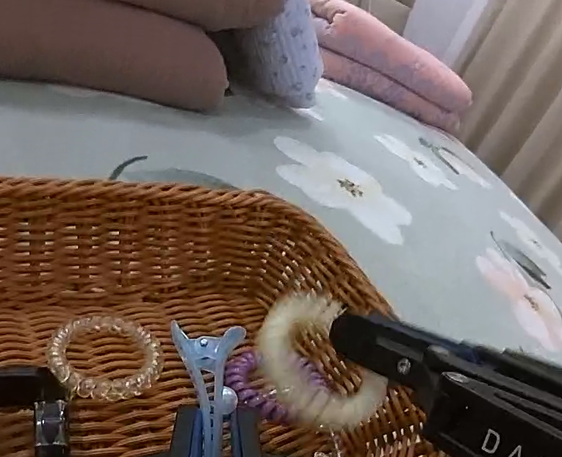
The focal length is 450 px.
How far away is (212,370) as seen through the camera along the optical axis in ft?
0.39

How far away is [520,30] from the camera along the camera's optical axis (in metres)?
1.77

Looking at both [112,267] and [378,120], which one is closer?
[112,267]

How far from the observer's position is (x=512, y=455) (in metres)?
0.09

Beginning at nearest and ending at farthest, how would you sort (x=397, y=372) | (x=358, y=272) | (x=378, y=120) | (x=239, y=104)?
1. (x=397, y=372)
2. (x=358, y=272)
3. (x=239, y=104)
4. (x=378, y=120)

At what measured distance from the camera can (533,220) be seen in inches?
43.94

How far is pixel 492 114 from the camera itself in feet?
6.27

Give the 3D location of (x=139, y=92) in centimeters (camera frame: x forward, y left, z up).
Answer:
(48.7, 15.6, 16.0)

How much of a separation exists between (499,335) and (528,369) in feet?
1.02

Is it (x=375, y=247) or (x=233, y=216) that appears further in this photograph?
(x=375, y=247)

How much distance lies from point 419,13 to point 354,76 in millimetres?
1094

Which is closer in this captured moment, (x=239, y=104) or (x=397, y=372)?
(x=397, y=372)

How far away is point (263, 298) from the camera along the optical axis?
0.898ft

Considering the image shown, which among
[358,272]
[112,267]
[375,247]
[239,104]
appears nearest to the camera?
[112,267]

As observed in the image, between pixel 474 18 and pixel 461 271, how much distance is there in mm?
2067

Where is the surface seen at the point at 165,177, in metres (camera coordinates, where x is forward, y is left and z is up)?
(0.372, 0.095, 0.044)

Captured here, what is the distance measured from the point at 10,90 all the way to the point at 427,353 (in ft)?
1.46

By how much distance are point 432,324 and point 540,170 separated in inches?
65.54

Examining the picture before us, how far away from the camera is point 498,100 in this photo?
1884 mm

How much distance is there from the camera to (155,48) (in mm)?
467

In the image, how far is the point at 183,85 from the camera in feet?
1.65

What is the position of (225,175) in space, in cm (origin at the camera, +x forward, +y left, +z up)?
(42.4, 5.1, 5.0)

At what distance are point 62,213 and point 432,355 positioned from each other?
17.0cm
